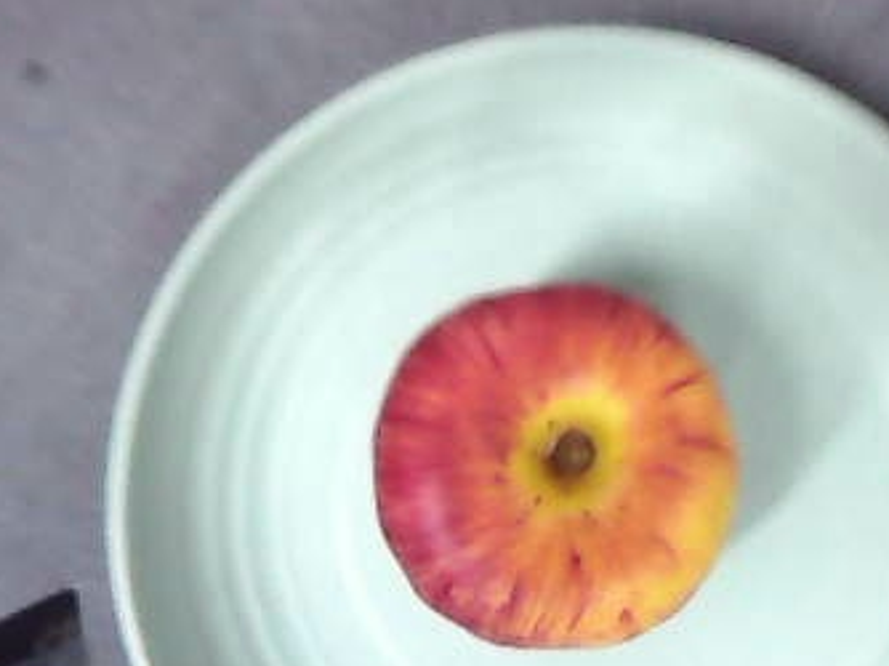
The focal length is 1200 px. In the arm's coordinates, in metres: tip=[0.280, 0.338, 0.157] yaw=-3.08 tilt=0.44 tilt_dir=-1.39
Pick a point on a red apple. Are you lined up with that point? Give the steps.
Red apple: at (557, 462)
Going straight down, the gripper lands at: (535, 576)
Error right in the picture ≈ 0.004 m
Error up in the picture ≈ 0.020 m
Picture right, in the arm's axes = (cos(yaw), sin(yaw)) = (cos(-3.08), sin(-3.08)) = (-0.998, -0.062)
Picture up, in the arm's axes = (-sin(yaw), cos(yaw)) = (0.062, -0.998)
Move = error right × picture right + error up × picture up = 0.004 × (-0.998, -0.062) + 0.020 × (0.062, -0.998) = (-0.003, -0.020) m
Goal = tip + move = (0.280, 0.338) + (-0.003, -0.020) = (0.277, 0.318) m
Distance to move = √((-0.003)² + (-0.020)²) = 0.02022 m
Lined up (within 0.02 m)? 0.02022 ≥ 0.02, so no
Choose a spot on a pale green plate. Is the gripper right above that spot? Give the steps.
Pale green plate: at (312, 291)
Going straight down, the gripper lands at: (535, 576)
Error right in the picture ≈ -0.053 m
Error up in the picture ≈ 0.058 m
Picture right, in the arm's axes = (cos(yaw), sin(yaw)) = (cos(-3.08), sin(-3.08)) = (-0.998, -0.062)
Picture up, in the arm's axes = (-sin(yaw), cos(yaw)) = (0.062, -0.998)
Move = error right × picture right + error up × picture up = -0.053 × (-0.998, -0.062) + 0.058 × (0.062, -0.998) = (0.056, -0.055) m
Goal = tip + move = (0.280, 0.338) + (0.056, -0.055) = (0.336, 0.283) m
Distance to move = √(0.056² + (-0.055)²) = 0.078 m
Lined up (within 0.02 m)? 0.078 ≥ 0.02, so no
